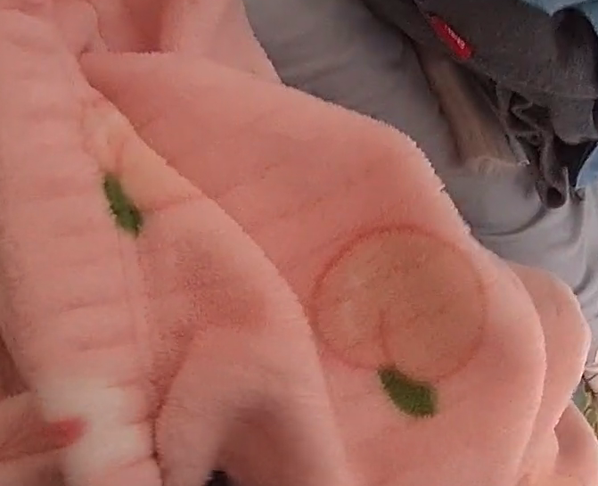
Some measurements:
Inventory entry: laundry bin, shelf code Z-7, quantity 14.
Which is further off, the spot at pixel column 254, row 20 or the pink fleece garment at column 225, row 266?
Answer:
the spot at pixel column 254, row 20
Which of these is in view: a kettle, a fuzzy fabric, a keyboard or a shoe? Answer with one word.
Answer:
Fabric
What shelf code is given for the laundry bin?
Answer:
Z-7
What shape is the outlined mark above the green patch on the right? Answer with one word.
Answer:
Circle
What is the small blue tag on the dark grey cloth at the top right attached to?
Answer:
The small tag on the dark grey cloth is red, not blue.
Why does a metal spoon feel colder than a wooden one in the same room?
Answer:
Metal conducts heat away from your hand faster than wood does.
